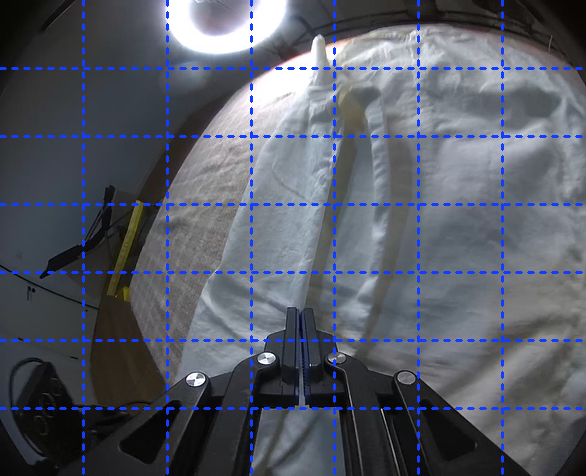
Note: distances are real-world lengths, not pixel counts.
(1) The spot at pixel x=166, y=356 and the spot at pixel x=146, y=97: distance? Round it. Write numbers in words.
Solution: Ninety-eight inches
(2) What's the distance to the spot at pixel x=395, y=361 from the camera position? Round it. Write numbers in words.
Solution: Four inches
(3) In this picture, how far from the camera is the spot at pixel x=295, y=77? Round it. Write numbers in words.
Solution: Twelve inches
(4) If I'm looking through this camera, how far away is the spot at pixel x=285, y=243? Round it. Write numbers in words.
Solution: Six inches
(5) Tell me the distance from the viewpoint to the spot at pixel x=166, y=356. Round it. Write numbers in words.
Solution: Nine inches
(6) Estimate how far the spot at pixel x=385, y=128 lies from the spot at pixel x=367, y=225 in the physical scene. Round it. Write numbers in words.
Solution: Three inches
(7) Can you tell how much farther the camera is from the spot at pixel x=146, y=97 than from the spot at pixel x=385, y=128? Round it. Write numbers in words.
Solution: Fifty-three inches
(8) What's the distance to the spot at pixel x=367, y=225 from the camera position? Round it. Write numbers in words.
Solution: Six inches
